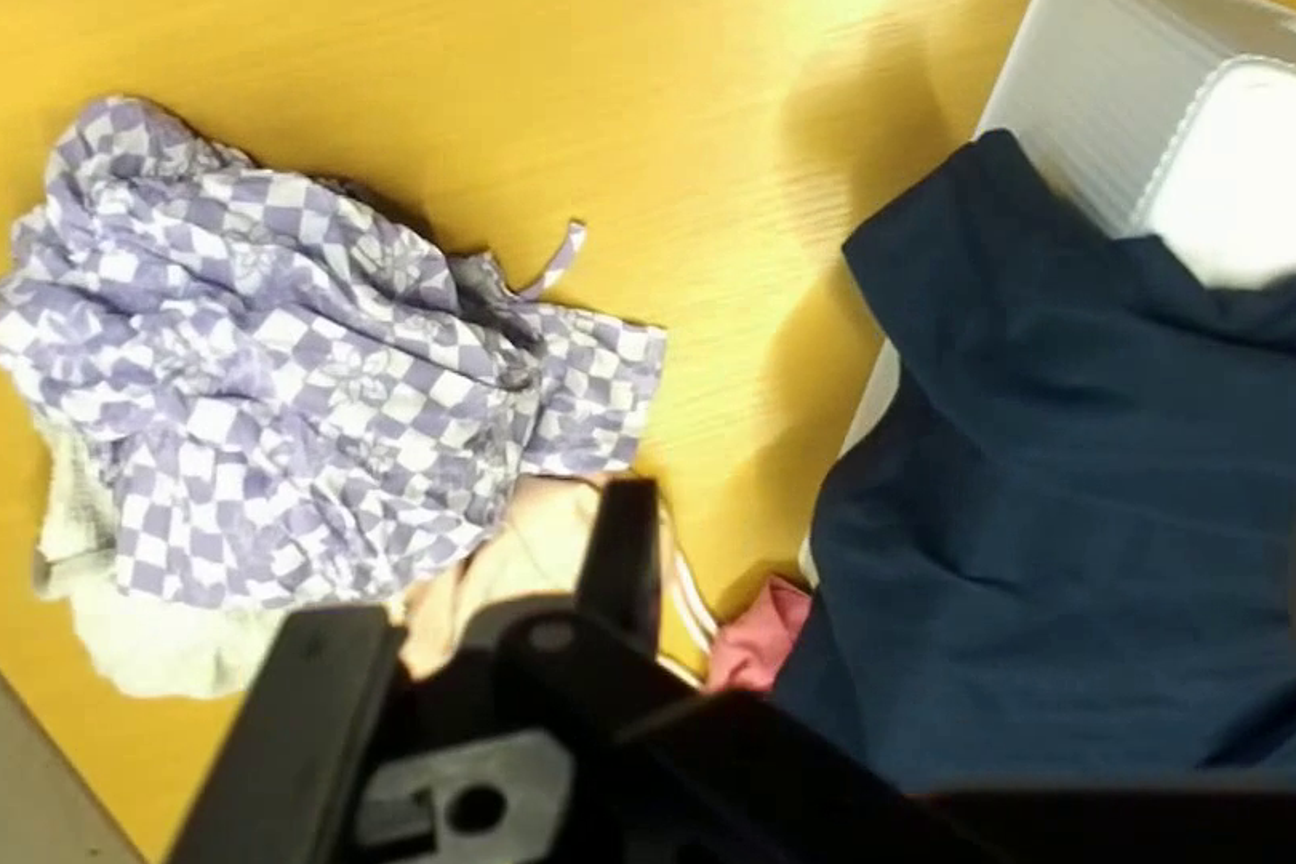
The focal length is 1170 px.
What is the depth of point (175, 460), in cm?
50.6
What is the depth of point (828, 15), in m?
0.531
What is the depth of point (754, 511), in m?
0.664
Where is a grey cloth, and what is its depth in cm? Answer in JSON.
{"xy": [309, 383], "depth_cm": 49.9}
